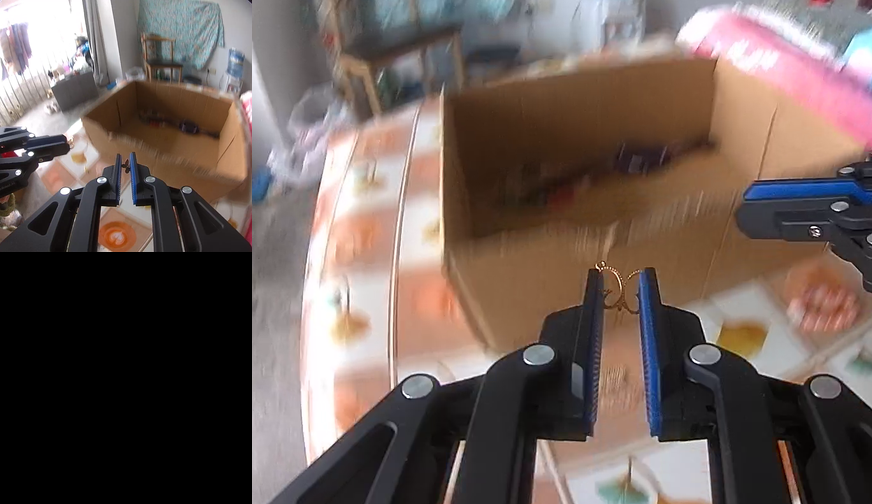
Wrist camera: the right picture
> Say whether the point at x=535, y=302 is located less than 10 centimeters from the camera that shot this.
No.
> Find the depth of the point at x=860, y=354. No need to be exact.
Approx. 23 centimeters.
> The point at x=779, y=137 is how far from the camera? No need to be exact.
Approx. 31 centimeters.
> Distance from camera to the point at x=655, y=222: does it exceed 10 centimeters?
Yes.
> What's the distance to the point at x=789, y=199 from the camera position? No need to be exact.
Approx. 14 centimeters.
